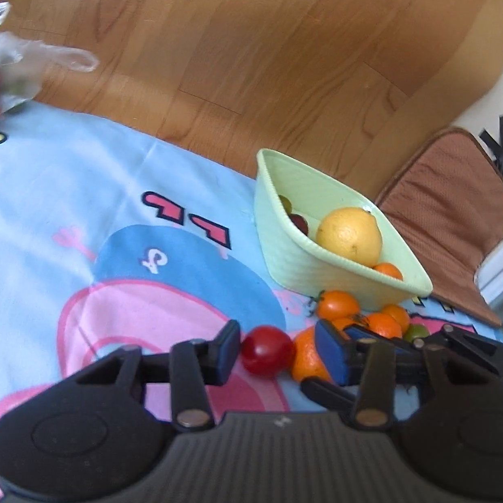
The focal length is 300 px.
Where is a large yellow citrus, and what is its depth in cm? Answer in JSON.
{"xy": [350, 236], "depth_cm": 25.9}
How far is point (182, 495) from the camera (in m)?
0.035
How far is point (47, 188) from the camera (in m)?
0.162
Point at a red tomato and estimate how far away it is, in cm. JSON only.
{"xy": [267, 350], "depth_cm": 15.4}
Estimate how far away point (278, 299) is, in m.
0.219
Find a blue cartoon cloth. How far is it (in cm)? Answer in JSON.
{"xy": [72, 181], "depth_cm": 18.1}
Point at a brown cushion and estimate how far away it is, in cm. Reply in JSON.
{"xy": [449, 206], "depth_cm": 47.0}
